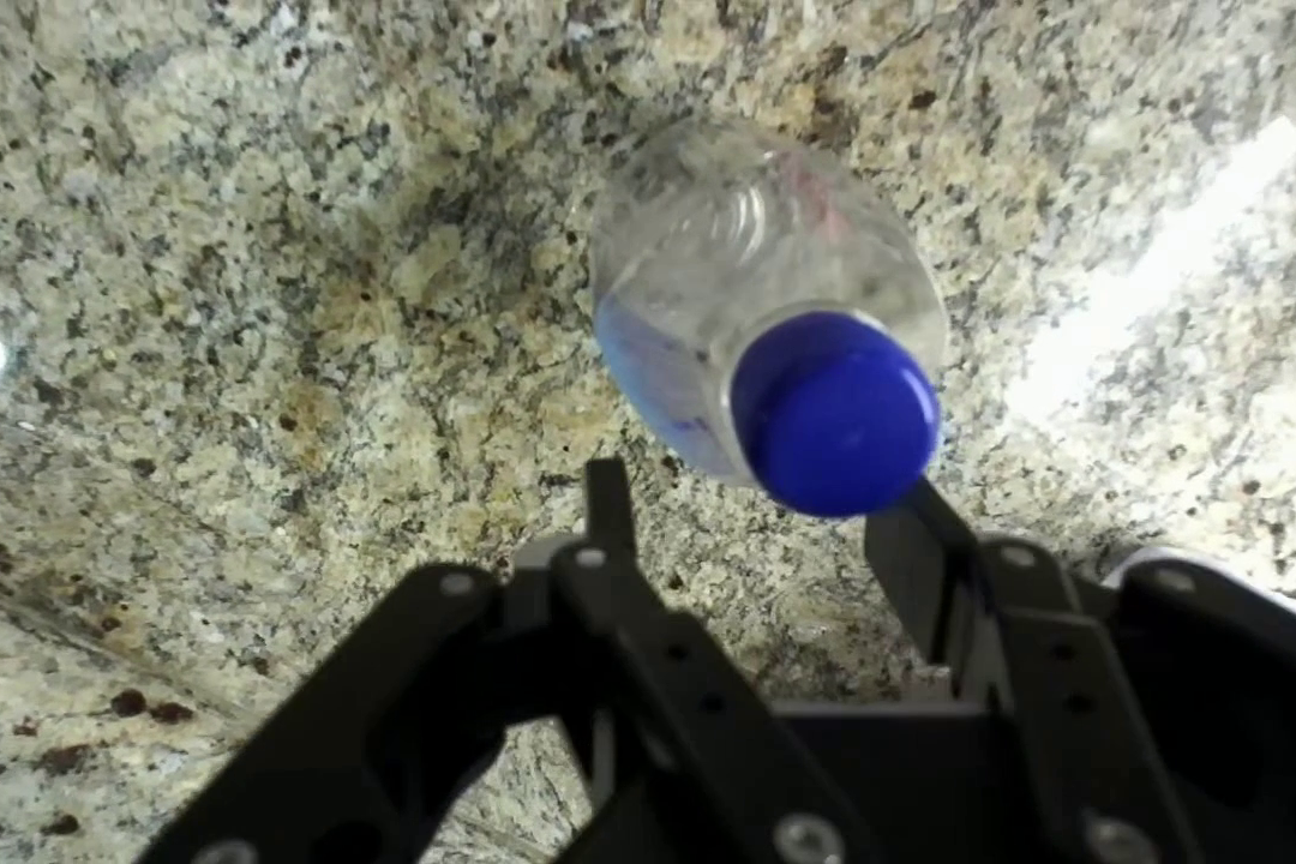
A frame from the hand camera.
Question: The blue cap at column 844, row 415 width?
Answer: 2.9 centimetres

Question: please estimate depth for the speckled counter at column 245, row 300
Answer: 30.5 centimetres

Question: What's the spatial distance between the blue cap at column 844, row 415 and the speckled counter at column 245, row 300?
Answer: 23.9 centimetres

Question: I'd like the distance from the camera to the blue cap at column 844, row 415.
Answer: 13.1 centimetres

